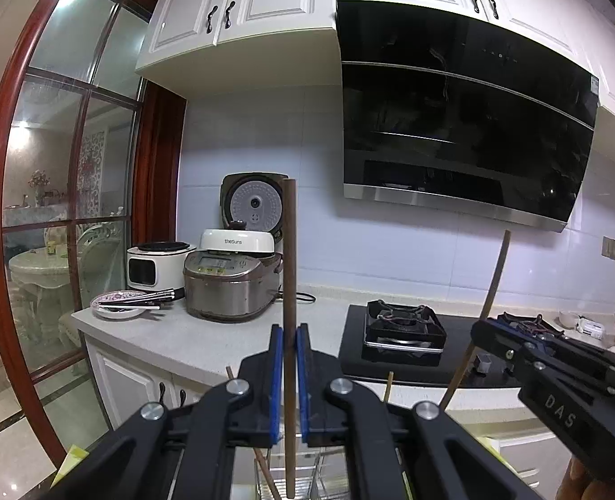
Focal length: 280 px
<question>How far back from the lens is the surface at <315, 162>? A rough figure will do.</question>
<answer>39 in</answer>
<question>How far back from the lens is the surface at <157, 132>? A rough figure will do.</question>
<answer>40 in</answer>
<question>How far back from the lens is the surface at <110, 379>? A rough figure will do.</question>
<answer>24 in</answer>
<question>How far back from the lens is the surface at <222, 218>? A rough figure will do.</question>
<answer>40 in</answer>
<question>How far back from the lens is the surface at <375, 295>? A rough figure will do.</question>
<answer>39 in</answer>
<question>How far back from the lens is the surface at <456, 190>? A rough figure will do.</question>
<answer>31 in</answer>
